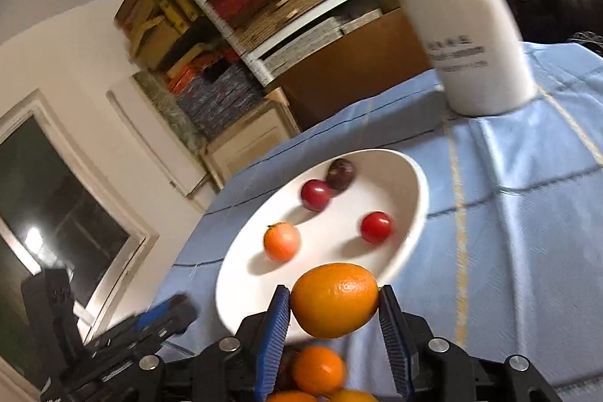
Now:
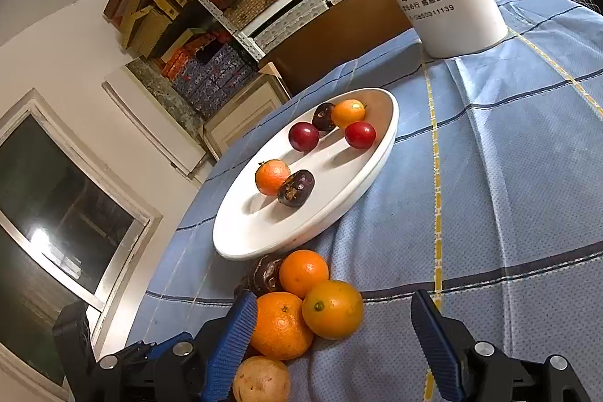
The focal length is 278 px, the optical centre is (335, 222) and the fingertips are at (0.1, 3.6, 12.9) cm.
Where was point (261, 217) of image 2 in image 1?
[267, 283]
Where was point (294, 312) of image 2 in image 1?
out of view
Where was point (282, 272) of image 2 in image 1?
[295, 372]
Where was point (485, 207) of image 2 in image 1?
[510, 321]
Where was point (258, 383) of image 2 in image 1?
out of view
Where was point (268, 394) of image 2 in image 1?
out of view
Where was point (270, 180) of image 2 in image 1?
[278, 246]
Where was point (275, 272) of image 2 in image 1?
[288, 369]
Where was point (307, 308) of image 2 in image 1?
out of view
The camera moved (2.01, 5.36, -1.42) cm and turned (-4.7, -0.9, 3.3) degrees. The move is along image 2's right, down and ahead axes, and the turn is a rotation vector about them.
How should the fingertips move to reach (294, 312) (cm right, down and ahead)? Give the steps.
Same point in image 1: out of view, so can't triangulate
Depth ≈ 16.5 cm
Right of the camera ≈ -2.5 cm
Down from the camera ≈ 5.6 cm
From the fingertips = (right, down, depth) - fingertips = (-2.5, 5.6, 16.5) - (0.1, 3.6, 12.9) = (-2.6, 2.0, 3.6) cm
Would closing now pinch that exact spot? no
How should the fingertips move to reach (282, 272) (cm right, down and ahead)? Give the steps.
Same point in image 1: (295, 372)
Lens distortion: too large to triangulate
Depth ≈ 19.3 cm
Right of the camera = (x - centre x) × depth / focal length = (282 - 335) × 19.3 / 278 = -3.7 cm
Down from the camera = (y - centre y) × depth / focal length = (272 - 222) × 19.3 / 278 = 3.5 cm
From the fingertips = (right, down, depth) - fingertips = (-3.7, 3.5, 19.3) - (0.1, 3.6, 12.9) = (-3.8, -0.1, 6.4) cm
Would closing now pinch that exact spot? no
